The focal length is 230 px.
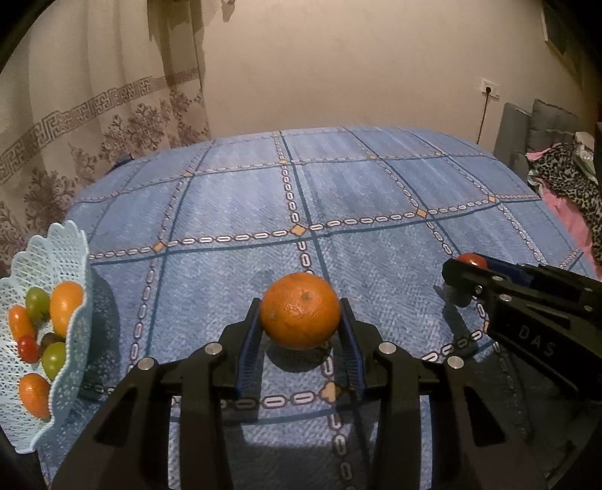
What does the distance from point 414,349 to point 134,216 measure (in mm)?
293

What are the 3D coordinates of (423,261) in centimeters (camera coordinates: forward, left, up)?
(16.9, -10.1, -1.2)

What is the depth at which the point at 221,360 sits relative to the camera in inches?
2.87

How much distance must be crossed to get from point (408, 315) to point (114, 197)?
37.6 cm

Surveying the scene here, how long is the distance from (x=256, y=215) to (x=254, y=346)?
142mm

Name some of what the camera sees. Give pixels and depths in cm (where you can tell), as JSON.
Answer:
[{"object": "basket", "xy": [79, 264]}, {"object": "tablecloth", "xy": [376, 189], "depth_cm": 23.9}, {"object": "orange", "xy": [300, 311], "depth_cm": 9.8}]

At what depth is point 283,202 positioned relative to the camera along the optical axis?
8.87 inches

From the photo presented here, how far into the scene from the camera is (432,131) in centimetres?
41.3

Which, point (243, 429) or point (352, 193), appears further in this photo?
point (352, 193)

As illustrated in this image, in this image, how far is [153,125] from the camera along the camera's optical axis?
48.1 cm

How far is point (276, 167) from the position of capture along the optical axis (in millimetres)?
278

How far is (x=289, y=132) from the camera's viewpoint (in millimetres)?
396

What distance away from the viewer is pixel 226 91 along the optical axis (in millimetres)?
800

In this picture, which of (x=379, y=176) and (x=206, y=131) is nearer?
(x=379, y=176)

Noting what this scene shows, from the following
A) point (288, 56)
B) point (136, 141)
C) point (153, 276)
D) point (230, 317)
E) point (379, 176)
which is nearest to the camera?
point (230, 317)

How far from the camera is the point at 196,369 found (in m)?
0.065

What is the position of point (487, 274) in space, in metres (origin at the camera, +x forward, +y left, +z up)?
(0.101, -0.109, -0.016)

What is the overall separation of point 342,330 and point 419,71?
1237mm
